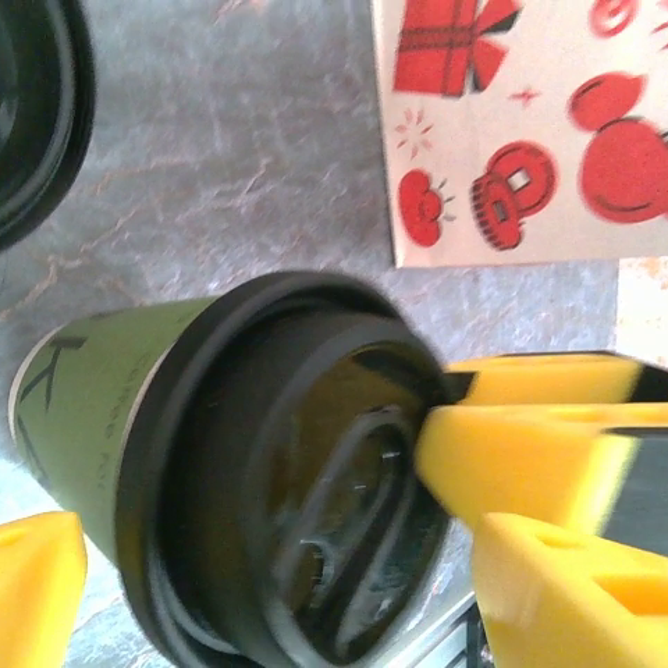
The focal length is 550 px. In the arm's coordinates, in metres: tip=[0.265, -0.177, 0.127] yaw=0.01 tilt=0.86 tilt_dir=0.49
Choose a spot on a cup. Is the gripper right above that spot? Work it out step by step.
Cup: pixel (96, 404)
Spot straight below the gripper: (277, 537)
Error right in the picture: about -0.009 m
Error up in the picture: about 0.018 m
Picture right, in the arm's axes = (cos(yaw), sin(yaw)) = (cos(0.01), sin(0.01)) = (1.000, 0.010)
Picture up, in the arm's axes = (-sin(yaw), cos(yaw)) = (-0.010, 1.000)
Move = error right * picture right + error up * picture up = -0.009 * (1.000, 0.010) + 0.018 * (-0.010, 1.000) = (-0.009, 0.018) m
Goal = tip + move = (0.265, -0.177) + (-0.009, 0.018) = (0.256, -0.159) m
Distance to move = sqrt((-0.009)^2 + 0.018^2) = 0.02012 m
Lined up (within 0.02 m)? 0.02012 >= 0.02, so no
